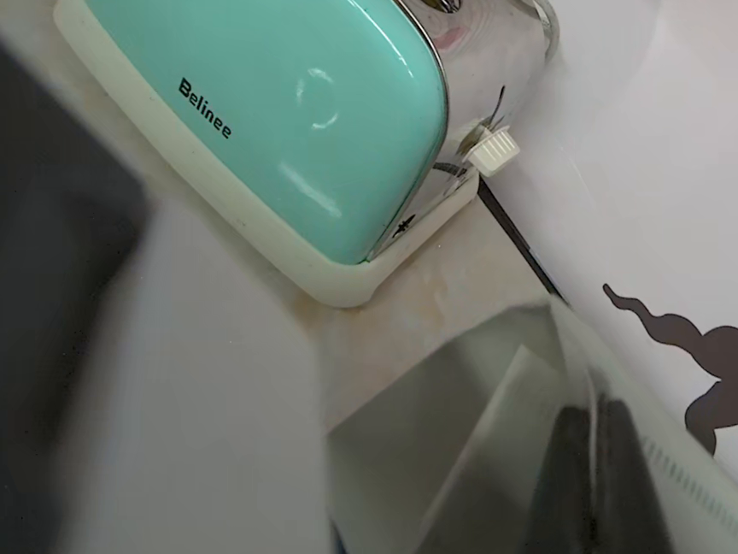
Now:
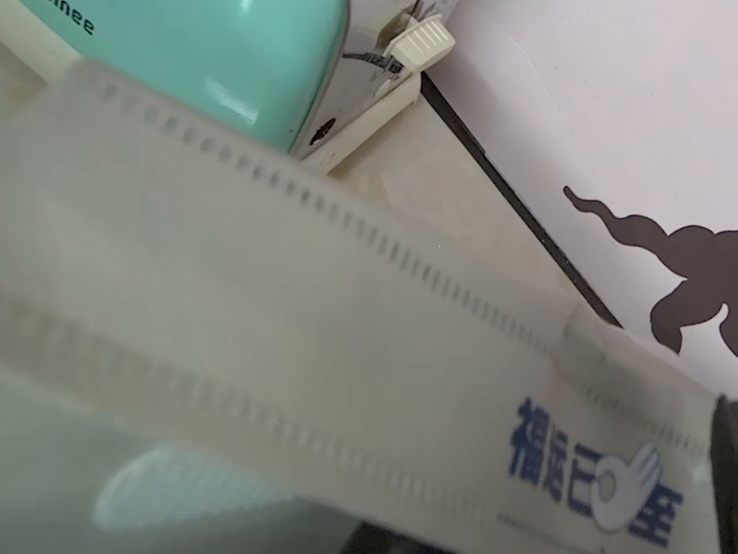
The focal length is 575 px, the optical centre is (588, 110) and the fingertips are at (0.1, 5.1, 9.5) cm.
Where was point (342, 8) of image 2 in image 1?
[441, 126]
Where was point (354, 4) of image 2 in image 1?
[451, 123]
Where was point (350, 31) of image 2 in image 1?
[444, 144]
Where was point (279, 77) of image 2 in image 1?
[380, 180]
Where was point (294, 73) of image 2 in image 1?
[389, 177]
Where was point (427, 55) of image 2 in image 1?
[498, 162]
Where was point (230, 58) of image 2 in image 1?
[335, 162]
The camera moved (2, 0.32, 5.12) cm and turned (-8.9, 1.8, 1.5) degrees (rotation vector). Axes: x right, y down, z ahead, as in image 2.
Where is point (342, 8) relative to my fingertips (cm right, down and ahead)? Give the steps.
Same point in image 1: (441, 126)
Lens distortion: small
Without the rotation = (441, 126) rotated by (8.9, -1.8, -1.5) degrees = (420, 40)
Disparity in x = 420 - 342 = 78 px
Pixels from centre = 420 - 588 = -168 px
Depth = (focal length * move right - pixels from centre * move ahead) / disparity = (575 * 2 - (-168) * 5.12) / 78 = (1150 - (-860.16)) / 78 = 2010.16 / 78 = 25.8 cm
Right of the camera ≈ -11.0 cm
Down from the camera ≈ -4.3 cm
Offset = (right, down, depth) - fingertips = (-11.0, -4.3, 25.8) - (0.1, 5.1, 9.5) = (-11.1, -9.4, 16.3) cm
Would closing now pinch that exact spot? no
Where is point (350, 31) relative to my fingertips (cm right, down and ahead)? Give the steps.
Same point in image 1: (444, 144)
Lens distortion: small
Without the rotation = (444, 144) rotated by (8.9, -1.8, -1.5) degrees = (424, 58)
Disparity in x = 424 - 350 = 74 px
Pixels from centre = 424 - 588 = -164 px
Depth = (focal length * move right - pixels from centre * move ahead) / disparity = (575 * 2 - (-164) * 5.12) / 74 = (1150 - (-839.68)) / 74 = 1989.68 / 74 = 26.9 cm
Right of the camera ≈ -11.1 cm
Down from the camera ≈ -3.4 cm
Offset = (right, down, depth) - fingertips = (-11.1, -3.4, 26.9) - (0.1, 5.1, 9.5) = (-11.2, -8.5, 17.4) cm
Would closing now pinch that exact spot? no
